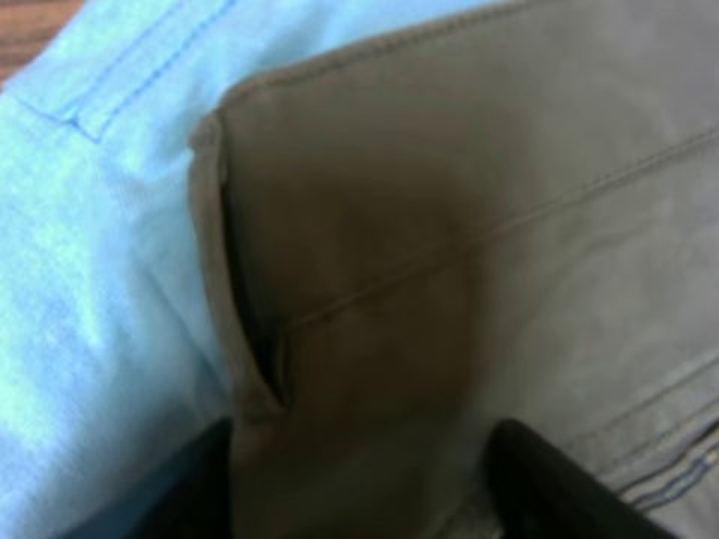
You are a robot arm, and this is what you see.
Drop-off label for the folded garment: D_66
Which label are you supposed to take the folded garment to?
The folded garment should go to D_66.
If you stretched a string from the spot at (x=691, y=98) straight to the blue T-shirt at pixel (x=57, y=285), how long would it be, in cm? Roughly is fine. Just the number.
14
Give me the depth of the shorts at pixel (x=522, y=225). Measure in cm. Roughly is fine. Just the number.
10
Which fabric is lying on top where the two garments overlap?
The brownish-grey one
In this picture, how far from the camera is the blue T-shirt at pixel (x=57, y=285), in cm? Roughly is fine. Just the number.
9
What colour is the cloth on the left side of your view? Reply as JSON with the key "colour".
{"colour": "light blue"}
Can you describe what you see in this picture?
A brownish-grey garment with stitched seams and a zip lies over a light blue piece of fabric, with dark gripper tips at the bottom edge.
